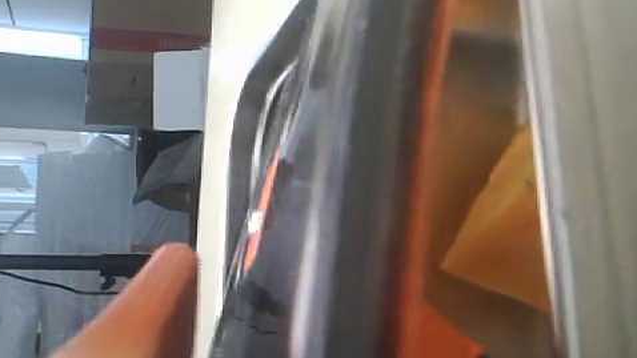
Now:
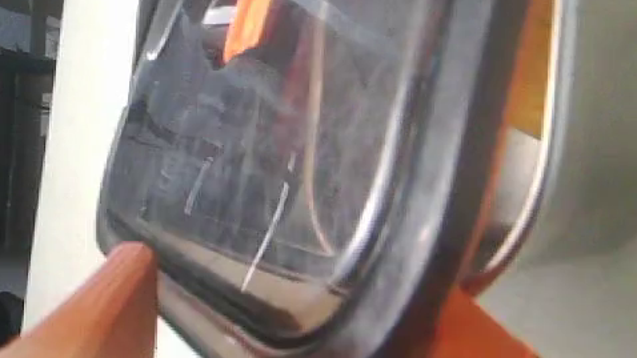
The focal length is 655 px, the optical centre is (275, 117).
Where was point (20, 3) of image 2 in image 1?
[179, 202]
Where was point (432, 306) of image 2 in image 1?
on the gripper
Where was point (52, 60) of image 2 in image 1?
hidden
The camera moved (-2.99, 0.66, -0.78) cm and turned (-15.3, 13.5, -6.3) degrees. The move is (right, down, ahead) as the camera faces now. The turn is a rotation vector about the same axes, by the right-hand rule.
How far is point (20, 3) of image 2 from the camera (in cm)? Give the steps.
Match in image 1: (179, 202)
Lens distortion: small
With the camera's turn undone = (179, 202) rotated by (15.3, -13.5, 6.3) degrees = (12, 4)
Disparity in x = 12 − 20 = -8 px, too small to triangulate
Estimated depth ≈ 177.2 cm
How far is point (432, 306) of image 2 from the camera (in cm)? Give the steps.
Match in image 1: it moves with the camera, so can't triangulate
Estimated depth ≈ 9.0 cm
